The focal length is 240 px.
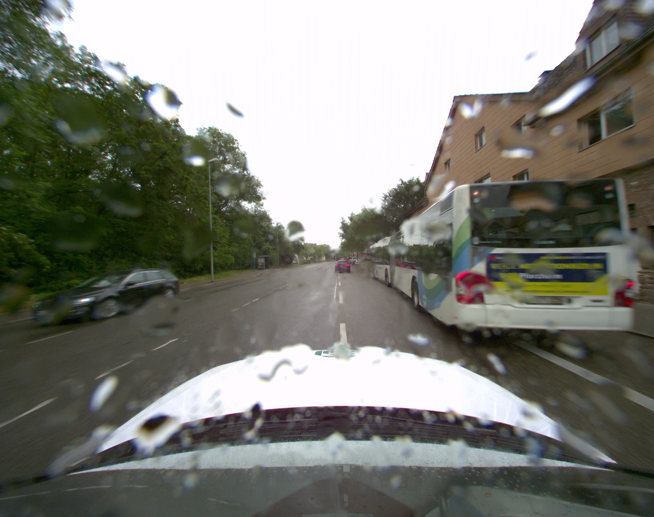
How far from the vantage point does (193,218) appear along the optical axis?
74.5 ft

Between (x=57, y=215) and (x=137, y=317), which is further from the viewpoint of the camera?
(x=57, y=215)

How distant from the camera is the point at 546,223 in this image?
3812 mm

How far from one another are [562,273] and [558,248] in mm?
384

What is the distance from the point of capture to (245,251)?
41737mm

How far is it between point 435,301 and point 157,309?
830 cm

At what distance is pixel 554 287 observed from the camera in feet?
12.3

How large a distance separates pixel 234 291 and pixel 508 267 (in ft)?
36.0

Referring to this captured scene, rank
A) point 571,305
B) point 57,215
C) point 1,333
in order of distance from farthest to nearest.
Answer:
point 57,215 > point 1,333 > point 571,305

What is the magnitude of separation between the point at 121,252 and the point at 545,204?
2191cm

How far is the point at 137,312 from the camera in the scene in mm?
7374

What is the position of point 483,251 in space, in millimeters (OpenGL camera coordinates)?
(2427, 94, -3915)

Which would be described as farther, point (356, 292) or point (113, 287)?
point (356, 292)

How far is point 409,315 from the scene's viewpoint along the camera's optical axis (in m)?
6.37

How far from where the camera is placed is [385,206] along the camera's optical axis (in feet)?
99.6

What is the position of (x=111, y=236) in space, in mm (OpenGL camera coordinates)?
(-13632, 1262, -15151)

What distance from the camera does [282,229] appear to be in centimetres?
6194

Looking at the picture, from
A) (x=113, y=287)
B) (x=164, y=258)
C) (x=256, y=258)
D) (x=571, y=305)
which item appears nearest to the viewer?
(x=571, y=305)

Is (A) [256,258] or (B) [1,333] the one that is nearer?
(B) [1,333]

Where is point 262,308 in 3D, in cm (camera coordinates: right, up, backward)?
(-210, -153, -743)

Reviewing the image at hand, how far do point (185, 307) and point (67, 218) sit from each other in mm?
10173

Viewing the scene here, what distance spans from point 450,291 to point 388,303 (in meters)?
4.22

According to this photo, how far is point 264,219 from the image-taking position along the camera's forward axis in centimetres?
4625
